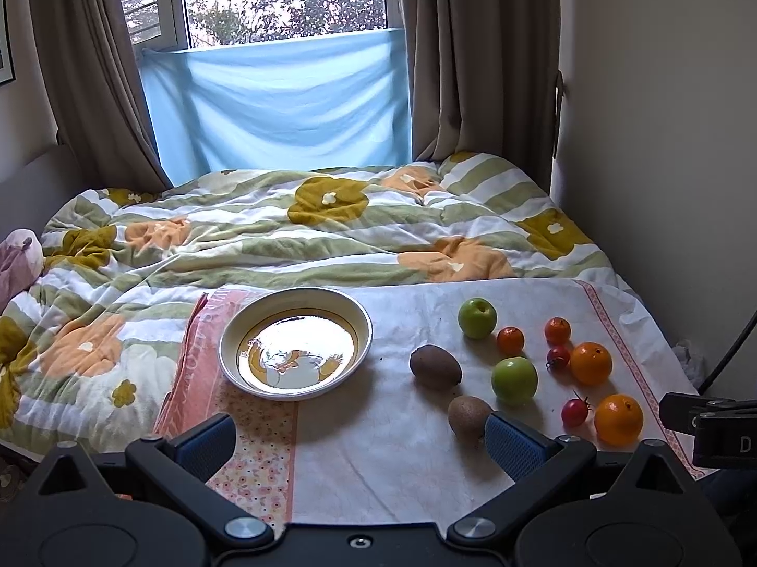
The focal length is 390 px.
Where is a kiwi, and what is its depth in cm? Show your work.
Location: (434, 367)
Edge pixels: (423, 345), (447, 389)
Apparent size = sqrt((447 - 423)^2 + (389 - 345)^2) = 50 px
True size ≈ 5.9 cm
Distance from the camera = focal length * true size / apparent size = 390 * 5.9 / 50 = 46.0 cm
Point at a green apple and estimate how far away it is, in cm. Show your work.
Location: (477, 316)
Edge pixels: (467, 300), (488, 335)
Apparent size = sqrt((488 - 467)^2 + (335 - 300)^2) = 41 px
True size ≈ 5.4 cm
Distance from the camera = focal length * true size / apparent size = 390 * 5.4 / 41 = 51.4 cm
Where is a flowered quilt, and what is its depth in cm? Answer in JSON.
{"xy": [77, 360], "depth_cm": 77.4}
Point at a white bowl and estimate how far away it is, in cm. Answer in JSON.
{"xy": [295, 344], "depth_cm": 52.0}
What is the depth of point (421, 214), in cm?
106.6
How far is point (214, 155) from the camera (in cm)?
158.4
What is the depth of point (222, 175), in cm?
139.8
